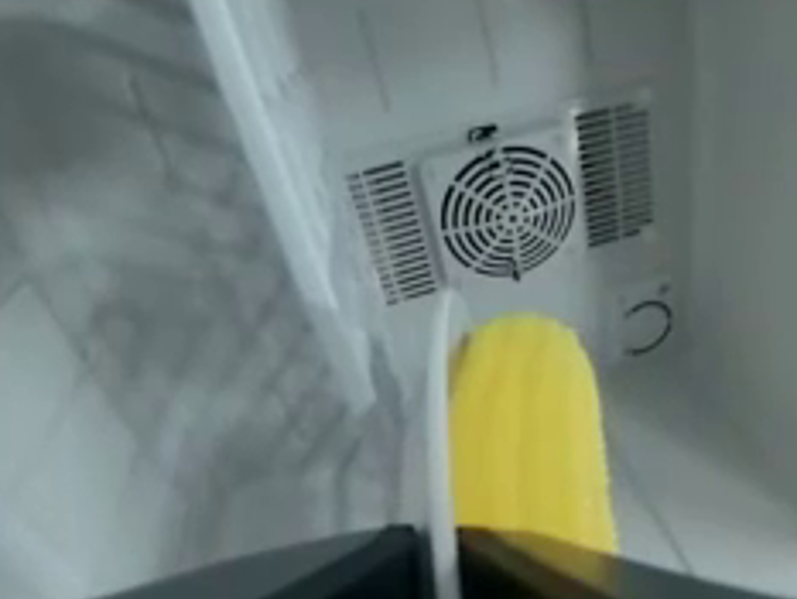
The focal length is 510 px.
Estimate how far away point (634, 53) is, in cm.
26.7
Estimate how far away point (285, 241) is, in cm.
10.0
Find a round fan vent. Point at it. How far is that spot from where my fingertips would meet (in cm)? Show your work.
Where the fingertips would meet: pixel (484, 517), depth ~ 11.0 cm
Round fan vent: pixel (511, 200), depth ~ 28.6 cm
Ahead = object depth - fingertip depth = 28.6 - 11.0 = 17.6 cm
Right of the fingertips ~ 2.7 cm
Down from the fingertips ~ -9.9 cm
Straight-line distance = sqrt(ahead**2 + right**2 + down**2) = sqrt(17.6**2 + 2.7**2 + (-9.9)**2) = 20.4 cm
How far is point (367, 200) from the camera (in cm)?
28.1
